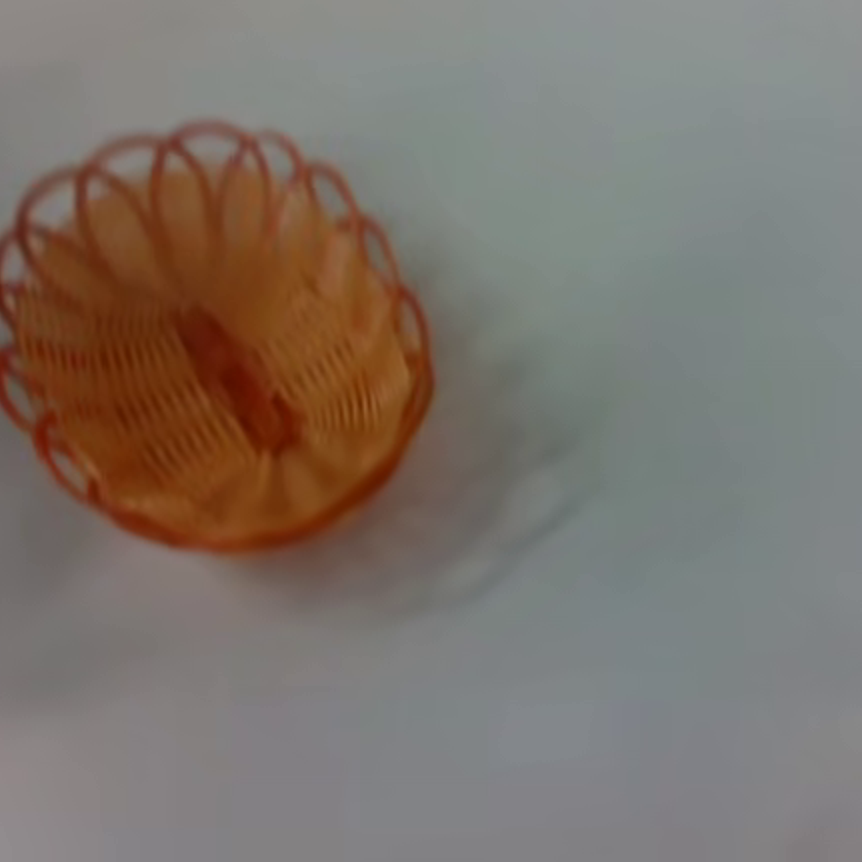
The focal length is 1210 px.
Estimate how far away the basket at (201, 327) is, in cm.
41.0
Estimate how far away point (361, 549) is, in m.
0.369
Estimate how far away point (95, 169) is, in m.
0.433
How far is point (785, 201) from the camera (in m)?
0.424
